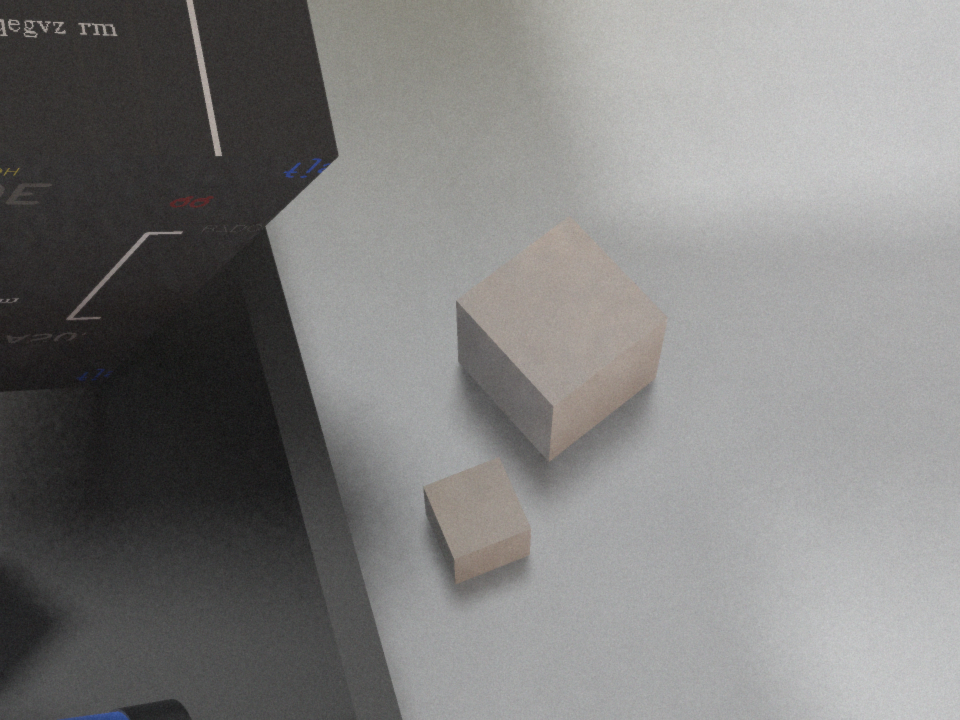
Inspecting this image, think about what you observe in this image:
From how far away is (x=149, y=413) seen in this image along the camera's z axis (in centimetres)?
61.1

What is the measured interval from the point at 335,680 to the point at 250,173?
0.609ft

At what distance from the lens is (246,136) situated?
45.1 cm

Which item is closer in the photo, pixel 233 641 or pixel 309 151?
pixel 309 151

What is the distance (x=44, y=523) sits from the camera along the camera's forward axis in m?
0.595

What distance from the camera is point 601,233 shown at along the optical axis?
2.105 ft

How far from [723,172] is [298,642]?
22.3cm

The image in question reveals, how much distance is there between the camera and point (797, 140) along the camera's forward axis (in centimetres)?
65.7

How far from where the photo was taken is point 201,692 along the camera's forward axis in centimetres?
57.2

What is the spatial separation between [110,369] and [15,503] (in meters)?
0.053

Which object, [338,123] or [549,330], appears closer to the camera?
[549,330]

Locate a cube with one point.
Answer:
(559,337)

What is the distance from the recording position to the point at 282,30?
46.6 cm

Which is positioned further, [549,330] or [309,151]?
[549,330]

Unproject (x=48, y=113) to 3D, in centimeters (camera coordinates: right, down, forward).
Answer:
(-10.0, -5.7, 42.6)

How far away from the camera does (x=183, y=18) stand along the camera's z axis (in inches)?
17.81

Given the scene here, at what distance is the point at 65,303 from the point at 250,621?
12.2cm

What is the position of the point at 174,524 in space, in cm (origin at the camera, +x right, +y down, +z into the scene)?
(-9.9, 5.3, 59.5)
